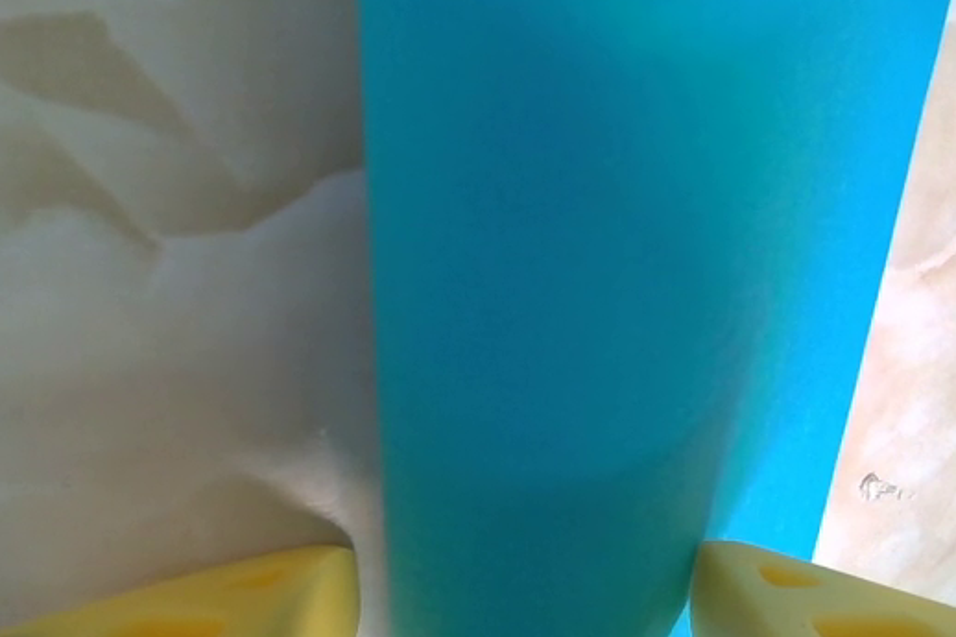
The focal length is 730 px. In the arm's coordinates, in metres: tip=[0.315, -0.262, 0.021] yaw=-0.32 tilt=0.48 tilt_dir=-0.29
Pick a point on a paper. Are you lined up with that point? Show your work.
Paper: pixel (635, 226)
Going straight down, the gripper lands at: (509, 559)
Error right in the picture ≈ 0.015 m
Error up in the picture ≈ 0.044 m
Picture right, in the arm's axes = (cos(yaw), sin(yaw)) = (cos(-0.32), sin(-0.32)) = (0.949, -0.315)
Picture up, in the arm's axes = (-sin(yaw), cos(yaw)) = (0.315, 0.949)
Move = error right × picture right + error up × picture up = 0.015 × (0.949, -0.315) + 0.044 × (0.315, 0.949) = (0.028, 0.037) m
Goal = tip + move = (0.315, -0.262) + (0.028, 0.037) = (0.343, -0.225) m
Distance to move = √(0.028² + 0.037²) = 0.046 m
Lined up (within 0.02 m)? 0.046 ≥ 0.02, so no
